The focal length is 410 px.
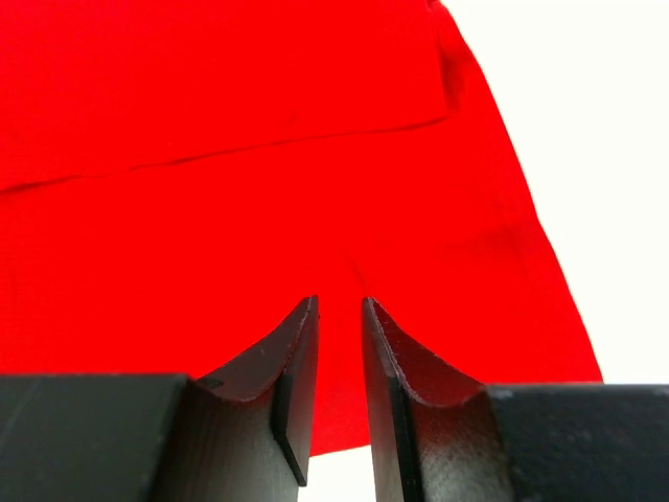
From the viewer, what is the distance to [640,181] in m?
0.207

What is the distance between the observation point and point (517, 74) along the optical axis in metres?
0.203

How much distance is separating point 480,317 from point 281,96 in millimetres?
164

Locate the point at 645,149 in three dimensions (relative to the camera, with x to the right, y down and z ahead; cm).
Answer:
(15.1, -5.4, 20.3)

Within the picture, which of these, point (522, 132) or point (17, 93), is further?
point (17, 93)

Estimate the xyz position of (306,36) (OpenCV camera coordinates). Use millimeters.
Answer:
(-18, -113, 208)

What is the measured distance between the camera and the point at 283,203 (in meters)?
0.232

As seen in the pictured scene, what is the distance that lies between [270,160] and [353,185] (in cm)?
4.8

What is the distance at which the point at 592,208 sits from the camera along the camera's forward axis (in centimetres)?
21.3

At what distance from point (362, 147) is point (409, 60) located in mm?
49

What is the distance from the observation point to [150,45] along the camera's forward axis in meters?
0.218

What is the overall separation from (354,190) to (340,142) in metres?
0.027

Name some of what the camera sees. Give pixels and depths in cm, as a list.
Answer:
- red cloth [231,157]: 22.9 cm

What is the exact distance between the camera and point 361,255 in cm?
23.4

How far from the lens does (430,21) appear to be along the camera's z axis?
0.198 meters

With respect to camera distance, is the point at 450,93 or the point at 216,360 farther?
the point at 216,360

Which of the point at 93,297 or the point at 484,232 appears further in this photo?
the point at 93,297

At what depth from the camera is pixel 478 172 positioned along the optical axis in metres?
0.214
